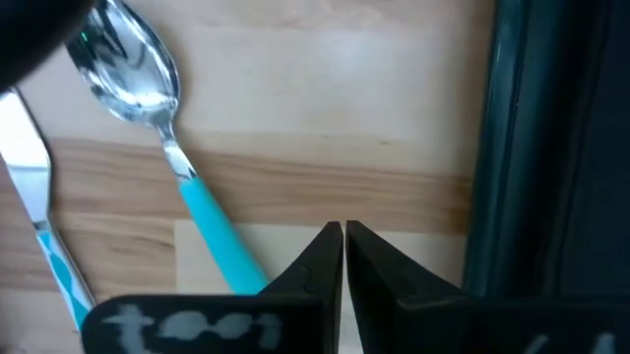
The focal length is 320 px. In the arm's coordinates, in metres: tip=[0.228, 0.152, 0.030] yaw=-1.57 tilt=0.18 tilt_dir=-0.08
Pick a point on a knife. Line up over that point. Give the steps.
Knife: pixel (23, 147)
Going straight down, the gripper lands at: (338, 206)
Offset right in the picture ≈ -0.147 m
Offset up in the picture ≈ 0.028 m
Picture right, in the arm's axes = (cos(yaw), sin(yaw)) = (cos(-1.57), sin(-1.57)) = (0.001, -1.000)
Picture up, in the arm's axes = (-sin(yaw), cos(yaw)) = (1.000, 0.001)
Move = offset right × picture right + offset up × picture up = -0.147 × (0.001, -1.000) + 0.028 × (1.000, 0.001) = (0.028, 0.147) m
Target = tip + move = (0.228, 0.152) + (0.028, 0.147) = (0.256, 0.299) m
Distance to move = √(0.028² + 0.147²) = 0.150 m
Lined up before the move (within 0.02 m)? 0.150 ≥ 0.02, so no
